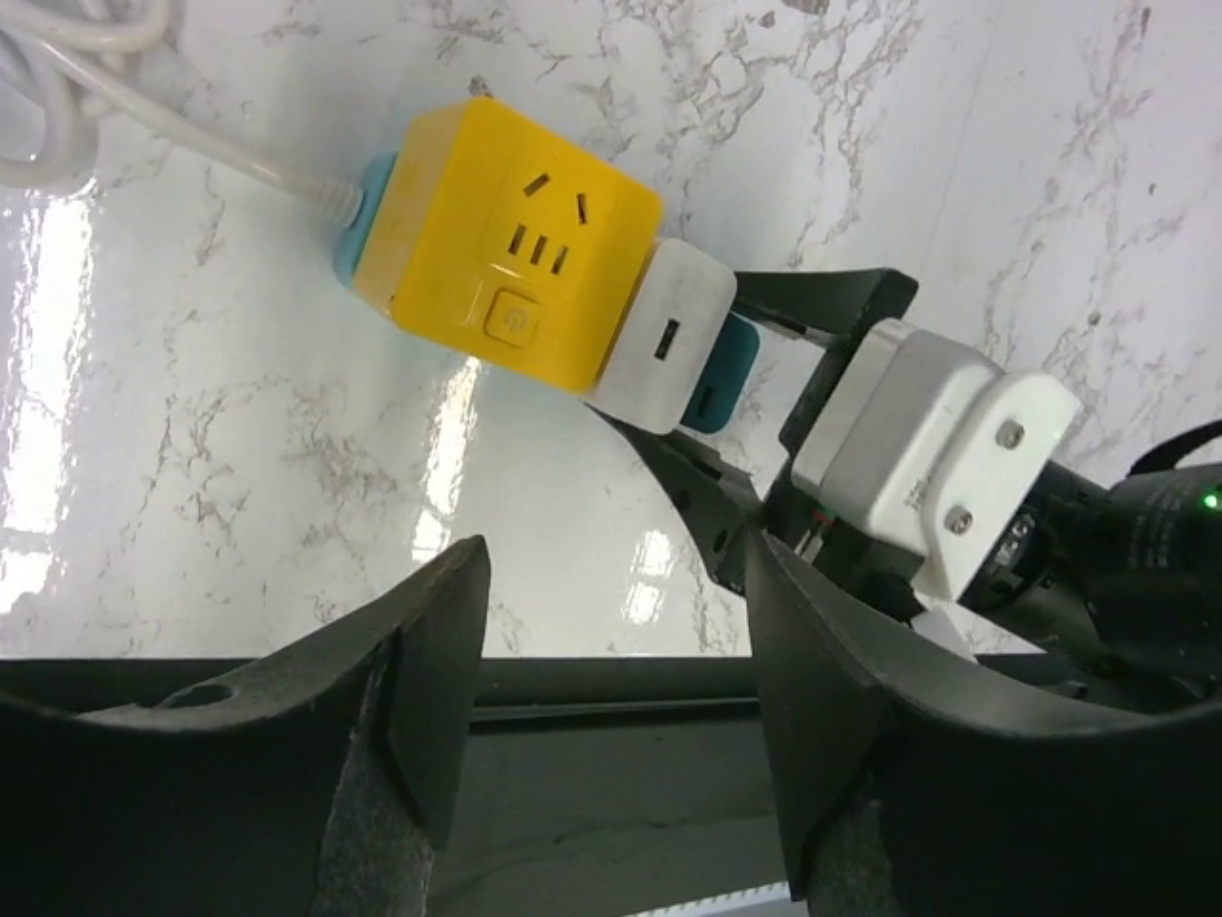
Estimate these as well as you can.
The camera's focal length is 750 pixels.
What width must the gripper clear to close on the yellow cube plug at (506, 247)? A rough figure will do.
Roughly 7 cm.
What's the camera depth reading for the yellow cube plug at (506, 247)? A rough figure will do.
Roughly 18 cm.
